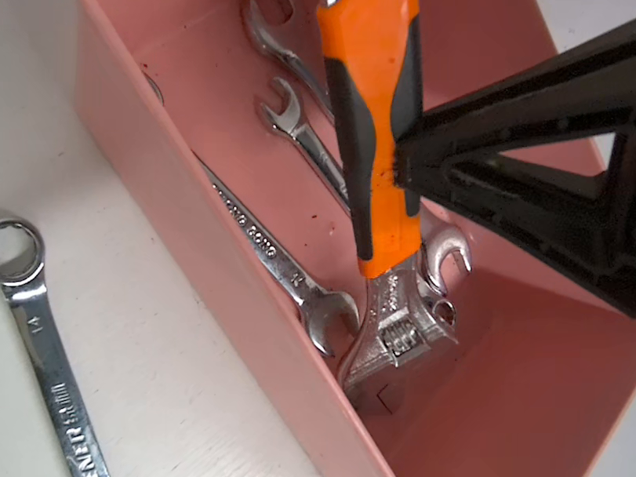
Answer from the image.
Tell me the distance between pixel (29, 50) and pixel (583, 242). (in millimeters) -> 195 millimeters
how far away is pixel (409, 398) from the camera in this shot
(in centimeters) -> 26.7 centimeters
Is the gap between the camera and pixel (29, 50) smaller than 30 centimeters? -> Yes
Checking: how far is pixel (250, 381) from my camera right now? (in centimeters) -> 22.6 centimeters
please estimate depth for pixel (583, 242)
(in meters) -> 0.156 meters
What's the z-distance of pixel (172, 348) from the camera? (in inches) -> 8.2 inches
